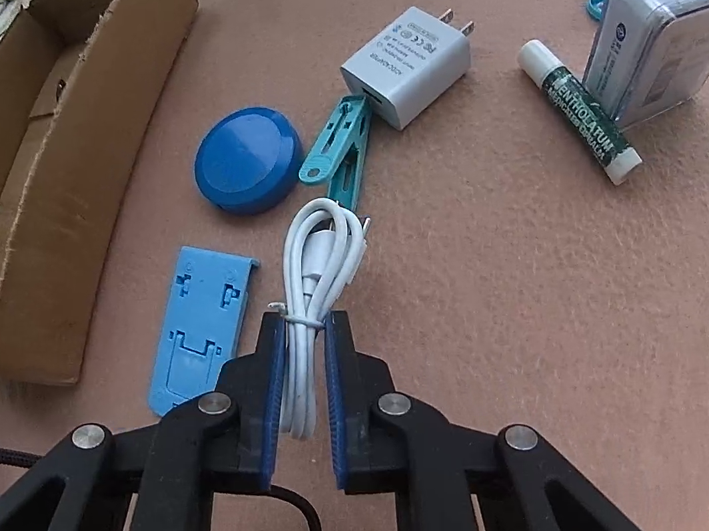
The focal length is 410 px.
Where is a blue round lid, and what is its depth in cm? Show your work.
Location: (248, 160)
Edge pixels: (202, 192), (294, 131)
Apparent span = √((294 − 202)² + (192 − 131)²) = 110 px
Physical span ≈ 4.9 cm
Distance from the camera = focal length × physical span / apparent span = 410 × 4.9 / 110 = 18.3 cm
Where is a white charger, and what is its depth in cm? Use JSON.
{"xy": [414, 60], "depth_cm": 15.4}
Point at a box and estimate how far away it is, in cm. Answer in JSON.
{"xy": [52, 126], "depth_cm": 15.3}
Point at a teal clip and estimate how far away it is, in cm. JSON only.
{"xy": [336, 156], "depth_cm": 14.9}
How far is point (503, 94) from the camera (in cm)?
16.0
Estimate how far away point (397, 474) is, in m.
0.063
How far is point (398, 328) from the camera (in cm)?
14.4
